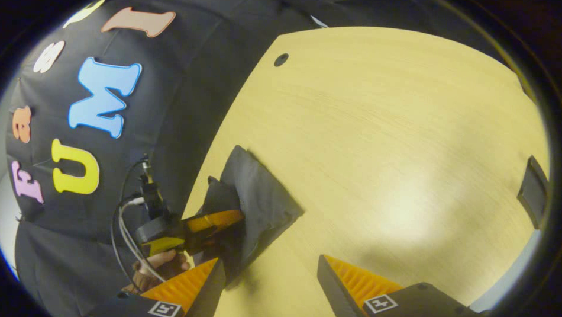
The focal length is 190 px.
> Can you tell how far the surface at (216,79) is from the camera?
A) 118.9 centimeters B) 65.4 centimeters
B)
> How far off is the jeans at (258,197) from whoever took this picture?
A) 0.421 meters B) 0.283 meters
B)
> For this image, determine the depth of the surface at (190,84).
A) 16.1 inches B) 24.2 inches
B)
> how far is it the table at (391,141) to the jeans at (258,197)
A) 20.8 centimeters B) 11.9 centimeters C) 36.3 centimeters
A)
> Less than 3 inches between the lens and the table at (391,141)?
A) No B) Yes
A)
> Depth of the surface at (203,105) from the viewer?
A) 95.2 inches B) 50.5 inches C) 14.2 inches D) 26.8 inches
D)
